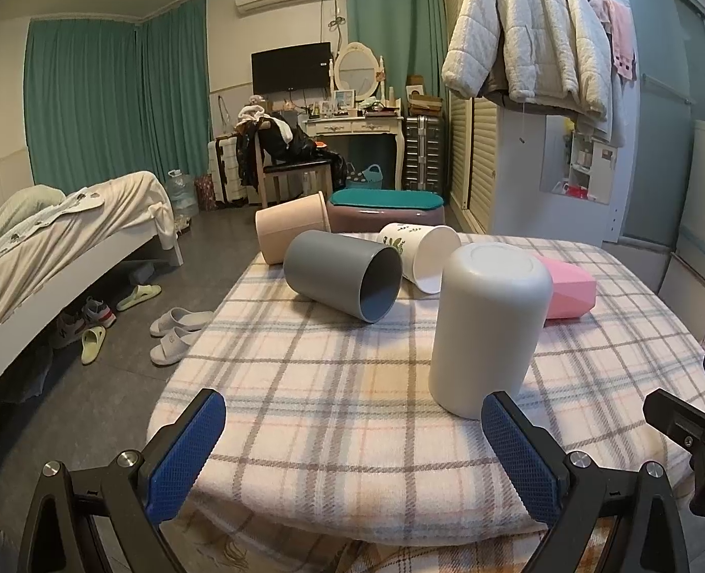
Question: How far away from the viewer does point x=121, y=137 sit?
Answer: Looking through the camera, point x=121, y=137 is about 8 feet away.

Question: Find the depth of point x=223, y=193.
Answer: The camera's distance to point x=223, y=193 comes out to 9 feet.

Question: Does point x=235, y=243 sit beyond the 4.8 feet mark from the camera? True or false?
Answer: true

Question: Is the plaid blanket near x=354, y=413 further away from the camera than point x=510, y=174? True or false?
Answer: false

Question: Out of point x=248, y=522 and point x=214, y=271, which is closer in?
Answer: Checking point x=248, y=522 against point x=214, y=271, the one with less depth is point x=248, y=522.

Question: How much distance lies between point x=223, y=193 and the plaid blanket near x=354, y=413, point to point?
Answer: The direct distance between point x=223, y=193 and the plaid blanket near x=354, y=413 works out to 9 feet.

